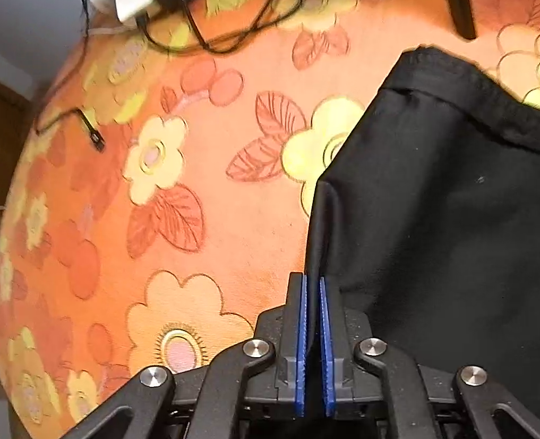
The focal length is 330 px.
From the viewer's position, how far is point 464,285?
0.117 meters

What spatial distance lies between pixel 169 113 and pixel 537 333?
265mm

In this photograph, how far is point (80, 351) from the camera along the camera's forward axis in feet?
0.747

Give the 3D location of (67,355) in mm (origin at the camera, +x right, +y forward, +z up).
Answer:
(-185, 235, -123)

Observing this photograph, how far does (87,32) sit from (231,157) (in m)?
0.366

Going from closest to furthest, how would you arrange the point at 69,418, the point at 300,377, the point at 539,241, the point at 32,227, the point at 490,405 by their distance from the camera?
the point at 490,405 < the point at 300,377 < the point at 539,241 < the point at 69,418 < the point at 32,227

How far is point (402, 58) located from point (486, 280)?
4.52 inches

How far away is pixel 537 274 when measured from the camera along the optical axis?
0.339ft

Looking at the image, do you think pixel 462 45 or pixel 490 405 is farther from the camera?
pixel 462 45

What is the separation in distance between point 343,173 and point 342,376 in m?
0.094

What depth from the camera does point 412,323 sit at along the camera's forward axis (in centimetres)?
12.1

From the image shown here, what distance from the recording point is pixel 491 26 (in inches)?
5.72

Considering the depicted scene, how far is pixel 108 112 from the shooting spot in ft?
0.901

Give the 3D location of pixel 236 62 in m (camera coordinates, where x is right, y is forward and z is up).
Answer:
(-0.026, 0.217, 0.111)

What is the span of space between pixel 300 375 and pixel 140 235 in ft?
0.582

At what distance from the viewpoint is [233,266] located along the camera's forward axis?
0.181m

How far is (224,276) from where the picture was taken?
183mm

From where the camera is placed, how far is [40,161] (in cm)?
32.5

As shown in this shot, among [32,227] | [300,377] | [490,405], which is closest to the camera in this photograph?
[490,405]

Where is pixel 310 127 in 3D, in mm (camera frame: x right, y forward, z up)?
(22, 180, 52)

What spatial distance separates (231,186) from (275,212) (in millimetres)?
34

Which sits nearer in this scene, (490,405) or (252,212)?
(490,405)

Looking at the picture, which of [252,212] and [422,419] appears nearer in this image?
[422,419]
